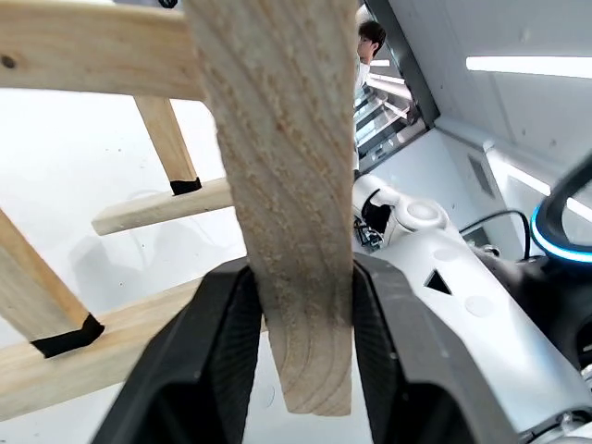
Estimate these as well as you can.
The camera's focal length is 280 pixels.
Given the surface at (40,379) and the surface at (254,199), the farther one from the lens is the surface at (40,379).
Given the surface at (280,295) and the surface at (217,80), the farther one from the lens is the surface at (280,295).
Given the surface at (276,182) and the surface at (74,365), the farther one from the lens is the surface at (74,365).
The camera's distance to the surface at (257,294) comes out to 82 millimeters.
